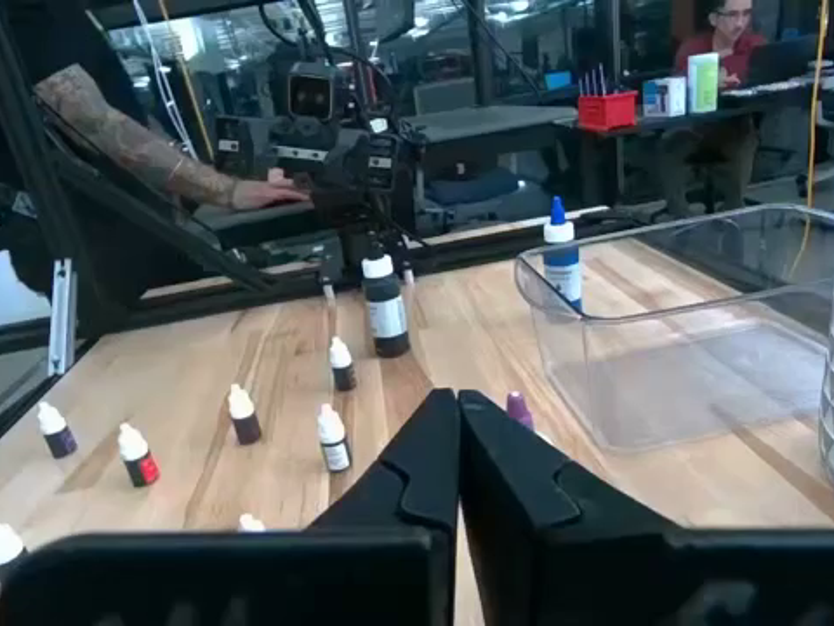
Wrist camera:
Operator: Does a tool sliding straight from the white-capped bottle seen at 330,426 to the white cap seen at 2,545 move toward the image's left edge?
Robot: Yes
Operator: Suppose the white cap seen at 2,545 gets flicked horizontally so it leaves the picture as soon as possible. Does it go left or right?
Robot: Left
Operator: To approach the white-capped bottle seen at 330,426 from its side facing toward the gripper, should you come in from the left or right, in the camera's view?
Robot: Right
